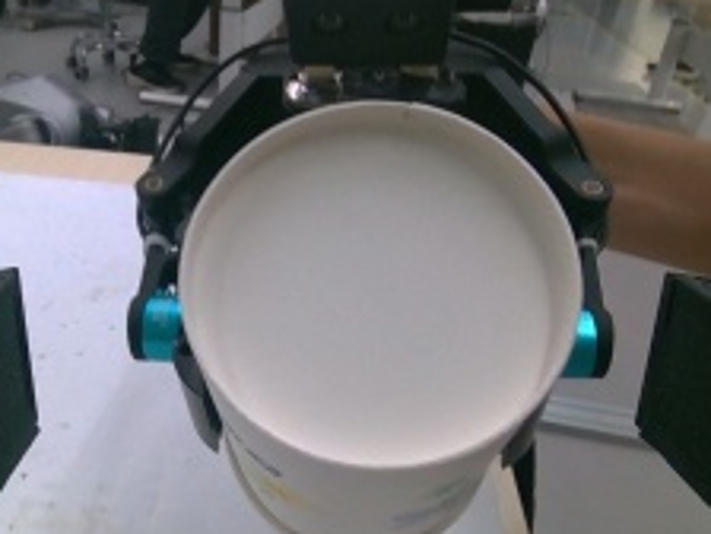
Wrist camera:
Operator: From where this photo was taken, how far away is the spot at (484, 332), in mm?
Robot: 95
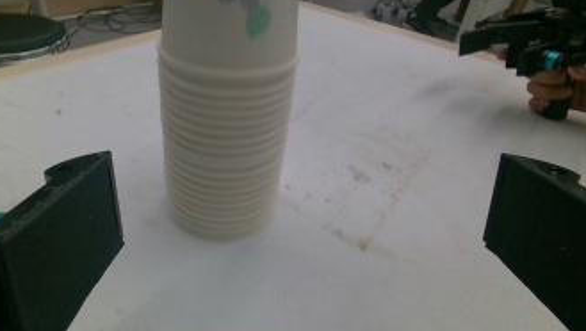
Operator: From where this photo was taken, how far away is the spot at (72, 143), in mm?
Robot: 287
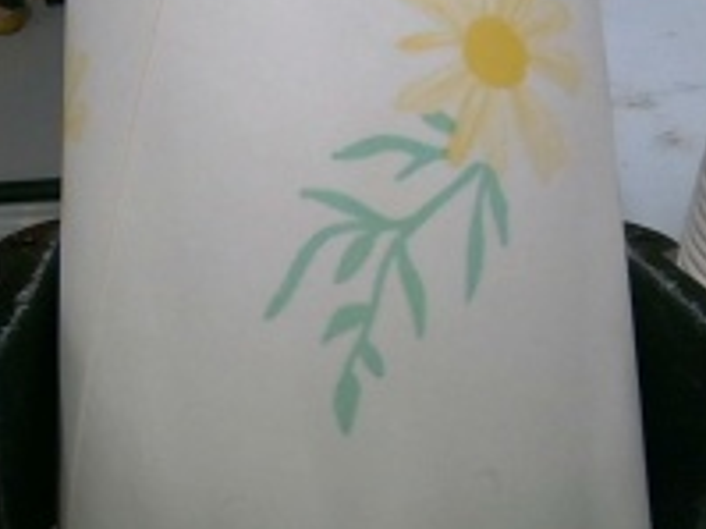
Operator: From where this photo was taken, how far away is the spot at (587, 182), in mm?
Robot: 80
